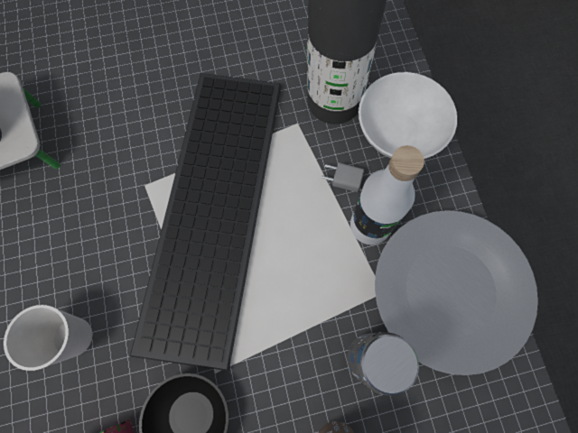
**Question:** Of the plate @ column 456, row 292 and the jar @ column 383, row 363, which is a longer way from the camera? Answer in a sentence.
**Answer:** In this photo, of the plate @ column 456, row 292 and the jar @ column 383, row 363, the more distant one is the plate.

**Question:** Of the spot at pixel column 472, row 169 and the spot at pixel column 250, row 237, which is a longer way from the camera? Answer in a sentence.
**Answer:** In this photo, of the spot at pixel column 472, row 169 and the spot at pixel column 250, row 237, the more distant one is the spot at pixel column 472, row 169.

**Question:** Of the spot at pixel column 214, row 182 and the spot at pixel column 498, row 217, which is a longer way from the camera? Answer in a sentence.
**Answer:** In this photo, of the spot at pixel column 214, row 182 and the spot at pixel column 498, row 217, the more distant one is the spot at pixel column 498, row 217.

**Question:** How far back from the lens is the spot at pixel column 237, row 195 (meters)? Answer in a sentence.
**Answer:** From the viewpoint of this photo, the spot at pixel column 237, row 195 is 0.61 m away.

**Question:** How far does the spot at pixel column 442, row 276 lie from the point of view of this shot (meters)? Answer in a sentence.
**Answer:** The camera is separated from the spot at pixel column 442, row 276 by 0.58 m.

